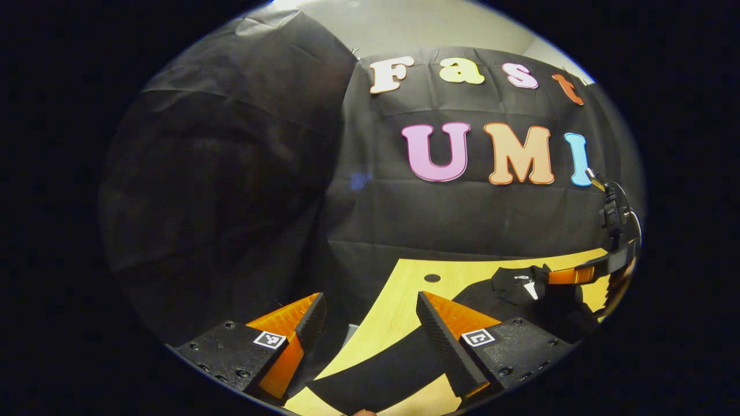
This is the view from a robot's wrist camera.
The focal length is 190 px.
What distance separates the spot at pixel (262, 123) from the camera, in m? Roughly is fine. ~0.40 m
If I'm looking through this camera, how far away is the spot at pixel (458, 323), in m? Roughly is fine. ~0.08 m
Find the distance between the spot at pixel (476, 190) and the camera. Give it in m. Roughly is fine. ~0.65 m
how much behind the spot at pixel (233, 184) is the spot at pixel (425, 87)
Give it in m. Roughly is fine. ~0.33 m
